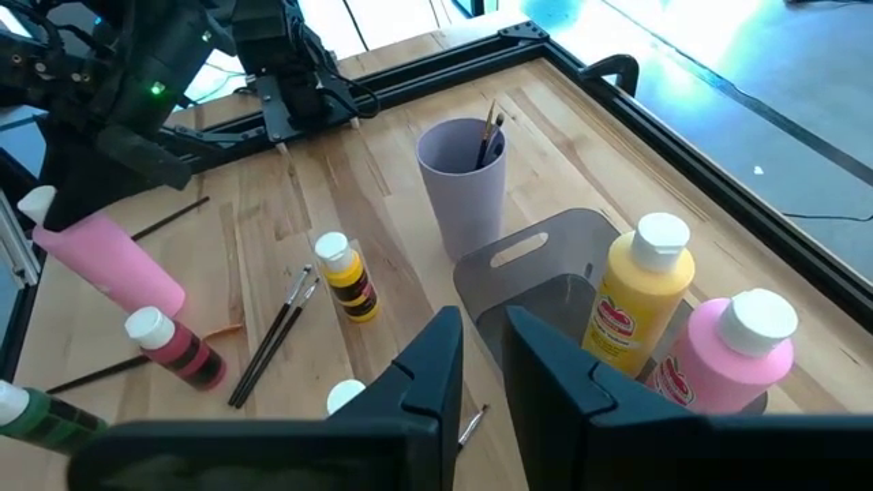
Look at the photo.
**Would pushing the purple cup at (465,188) to the left, as seen from the camera, move it toward the yellow-labelled bottle at (649,263)?**
no

**If someone named the wrong side of the purple cup at (465,188) for the yellow-labelled bottle at (649,263) from the camera's view, which side would a correction say: right or left?**
right

**In OpenGL-style texture coordinates with v = 0 at the bottom of the image, which has the smaller v, the purple cup at (465,188) or the yellow-labelled bottle at (649,263)?**
the yellow-labelled bottle

